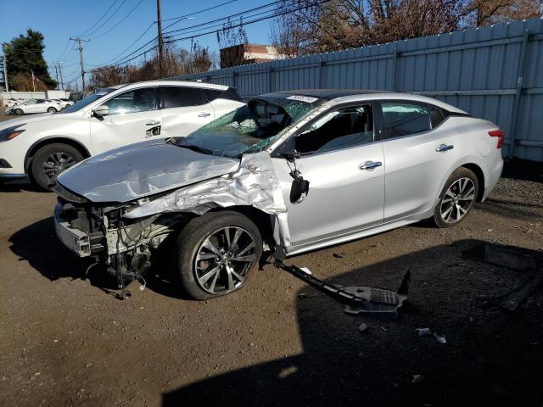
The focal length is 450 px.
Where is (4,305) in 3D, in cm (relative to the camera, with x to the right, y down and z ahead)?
(-226, 86, 378)

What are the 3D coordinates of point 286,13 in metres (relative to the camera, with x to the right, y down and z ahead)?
(0.76, -9.72, 22.89)

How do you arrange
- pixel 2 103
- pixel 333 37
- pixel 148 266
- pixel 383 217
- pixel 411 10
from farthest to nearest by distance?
pixel 2 103, pixel 333 37, pixel 411 10, pixel 383 217, pixel 148 266

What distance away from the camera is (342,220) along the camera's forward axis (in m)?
4.21

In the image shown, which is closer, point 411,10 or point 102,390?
point 102,390

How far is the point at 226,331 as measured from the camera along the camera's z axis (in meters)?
3.35

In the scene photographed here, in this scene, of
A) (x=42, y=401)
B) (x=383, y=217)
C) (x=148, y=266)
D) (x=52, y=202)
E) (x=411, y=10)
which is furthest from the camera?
(x=411, y=10)

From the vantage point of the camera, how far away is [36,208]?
655 cm

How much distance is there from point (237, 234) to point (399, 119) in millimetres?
2184

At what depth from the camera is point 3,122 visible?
7652 millimetres

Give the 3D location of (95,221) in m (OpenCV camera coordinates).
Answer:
(-1.38, 0.14, 3.51)

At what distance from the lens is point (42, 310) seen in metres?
3.69

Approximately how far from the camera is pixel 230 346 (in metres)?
3.17

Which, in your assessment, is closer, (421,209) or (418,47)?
(421,209)

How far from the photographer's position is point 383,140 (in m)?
4.44

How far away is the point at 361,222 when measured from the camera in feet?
14.3

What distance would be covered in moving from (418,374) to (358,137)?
2333mm

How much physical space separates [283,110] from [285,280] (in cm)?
164

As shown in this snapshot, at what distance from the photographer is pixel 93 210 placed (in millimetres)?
3496

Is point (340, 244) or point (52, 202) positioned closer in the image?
point (340, 244)

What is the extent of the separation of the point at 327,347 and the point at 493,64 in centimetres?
722

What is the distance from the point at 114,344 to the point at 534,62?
25.8 feet

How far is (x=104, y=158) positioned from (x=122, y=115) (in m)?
3.87
